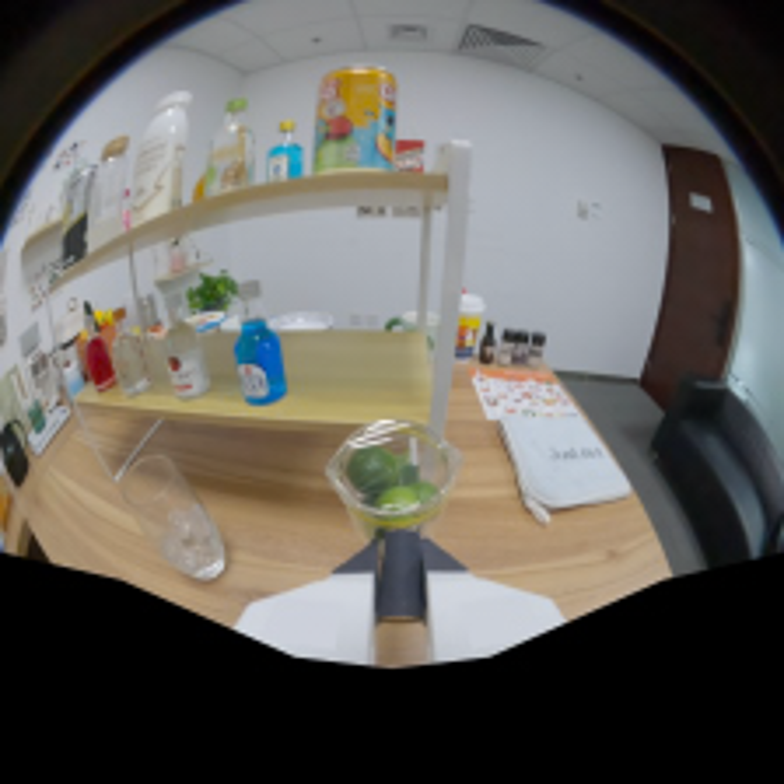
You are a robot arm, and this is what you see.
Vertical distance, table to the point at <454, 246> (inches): 11.2
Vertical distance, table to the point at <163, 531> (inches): 4.2
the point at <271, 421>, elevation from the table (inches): 6.2
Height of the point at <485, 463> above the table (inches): 0.0
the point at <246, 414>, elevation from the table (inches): 6.3
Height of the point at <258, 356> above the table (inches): 8.0
